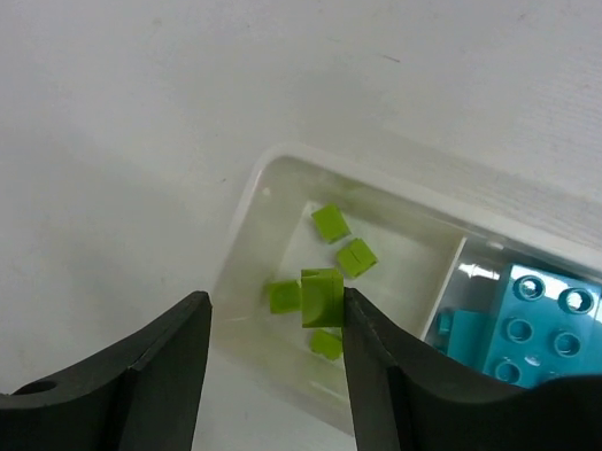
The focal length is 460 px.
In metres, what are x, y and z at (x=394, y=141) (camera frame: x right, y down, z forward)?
(0.049, -0.044, 0.243)

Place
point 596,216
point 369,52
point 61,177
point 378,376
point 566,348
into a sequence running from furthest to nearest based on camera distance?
1. point 61,177
2. point 369,52
3. point 596,216
4. point 566,348
5. point 378,376

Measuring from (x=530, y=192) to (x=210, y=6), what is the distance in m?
0.21

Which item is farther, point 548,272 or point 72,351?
point 72,351

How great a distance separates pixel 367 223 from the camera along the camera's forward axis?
23.6cm

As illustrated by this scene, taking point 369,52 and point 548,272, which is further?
point 369,52

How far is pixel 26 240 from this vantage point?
0.950 ft

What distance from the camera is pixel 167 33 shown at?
0.28m

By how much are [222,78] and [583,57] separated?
0.627 feet

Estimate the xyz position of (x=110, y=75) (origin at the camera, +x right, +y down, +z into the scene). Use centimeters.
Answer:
(-12.2, -9.7, 29.1)

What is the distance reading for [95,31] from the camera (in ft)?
0.98

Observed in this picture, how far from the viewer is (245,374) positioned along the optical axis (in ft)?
0.80

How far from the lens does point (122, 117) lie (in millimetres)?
284

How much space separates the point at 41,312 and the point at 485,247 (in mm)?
261

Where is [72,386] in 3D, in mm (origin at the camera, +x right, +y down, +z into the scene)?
(-38, 27, 73)

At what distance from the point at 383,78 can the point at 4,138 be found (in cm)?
25.4

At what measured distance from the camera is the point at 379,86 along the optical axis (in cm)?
24.9

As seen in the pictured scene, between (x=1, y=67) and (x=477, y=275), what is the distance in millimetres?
336

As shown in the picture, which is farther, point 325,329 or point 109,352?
point 325,329

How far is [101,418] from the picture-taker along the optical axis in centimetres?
6.3

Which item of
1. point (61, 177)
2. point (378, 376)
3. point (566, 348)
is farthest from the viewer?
point (61, 177)

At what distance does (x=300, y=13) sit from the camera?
0.27 metres

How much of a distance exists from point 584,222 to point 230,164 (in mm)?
184
